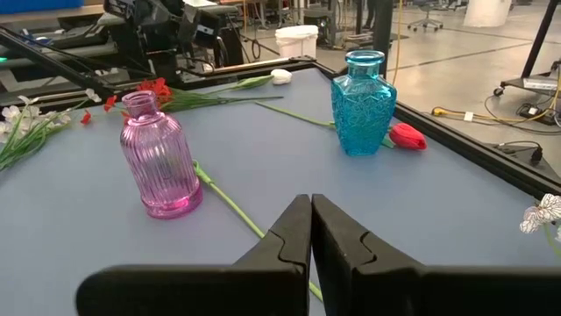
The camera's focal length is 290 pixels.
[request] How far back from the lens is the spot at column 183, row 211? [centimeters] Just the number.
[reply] 30.3
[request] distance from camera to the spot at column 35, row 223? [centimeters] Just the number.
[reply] 31.0
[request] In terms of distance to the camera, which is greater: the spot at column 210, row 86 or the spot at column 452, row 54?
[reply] spot at column 452, row 54
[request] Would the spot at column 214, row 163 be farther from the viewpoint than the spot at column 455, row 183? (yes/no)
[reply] Yes
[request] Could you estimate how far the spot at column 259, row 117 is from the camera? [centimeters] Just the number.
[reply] 51.6
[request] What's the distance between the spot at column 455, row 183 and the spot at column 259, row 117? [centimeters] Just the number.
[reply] 32.4
